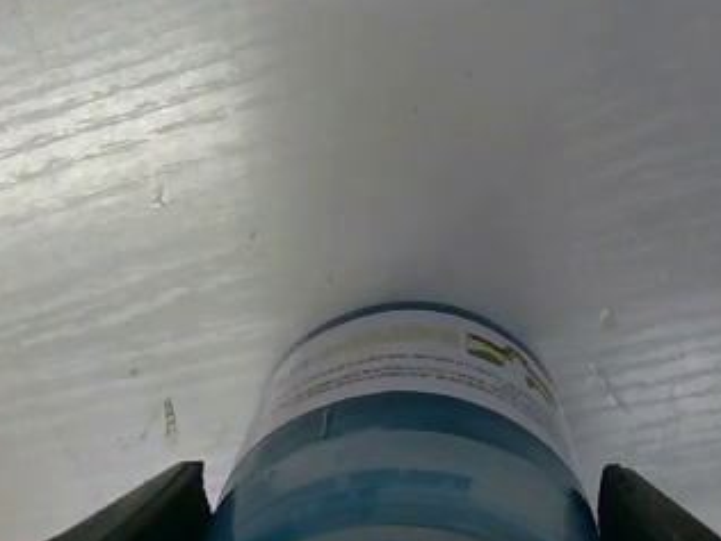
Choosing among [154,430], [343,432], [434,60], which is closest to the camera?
[343,432]

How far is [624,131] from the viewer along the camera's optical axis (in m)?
0.157

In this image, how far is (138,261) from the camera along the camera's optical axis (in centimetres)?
17.2

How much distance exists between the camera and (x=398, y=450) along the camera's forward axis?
11.5cm

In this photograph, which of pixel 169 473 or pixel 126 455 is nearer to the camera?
pixel 169 473

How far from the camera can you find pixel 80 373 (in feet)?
0.593

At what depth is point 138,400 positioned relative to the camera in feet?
0.596

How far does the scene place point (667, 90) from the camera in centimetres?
15.4

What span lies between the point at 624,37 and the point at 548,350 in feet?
0.191

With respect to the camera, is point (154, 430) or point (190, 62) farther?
point (154, 430)

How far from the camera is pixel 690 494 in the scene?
17.9cm

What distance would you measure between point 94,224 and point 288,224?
0.036m

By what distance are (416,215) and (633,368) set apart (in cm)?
5.2

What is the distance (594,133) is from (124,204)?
0.085m

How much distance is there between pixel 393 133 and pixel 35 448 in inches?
3.87

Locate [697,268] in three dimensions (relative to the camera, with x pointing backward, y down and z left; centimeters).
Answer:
(-16.4, -0.1, -6.3)

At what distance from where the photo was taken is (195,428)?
0.599 feet

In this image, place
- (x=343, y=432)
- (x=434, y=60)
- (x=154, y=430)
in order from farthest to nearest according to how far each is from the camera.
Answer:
(x=154, y=430)
(x=434, y=60)
(x=343, y=432)

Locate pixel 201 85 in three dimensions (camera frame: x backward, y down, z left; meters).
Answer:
(-0.161, -0.031, 0.027)

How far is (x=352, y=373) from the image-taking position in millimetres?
140

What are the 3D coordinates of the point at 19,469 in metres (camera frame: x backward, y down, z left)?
(-0.189, 0.042, 0.071)

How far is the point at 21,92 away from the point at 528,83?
8.7 cm

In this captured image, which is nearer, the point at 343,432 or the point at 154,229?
the point at 343,432
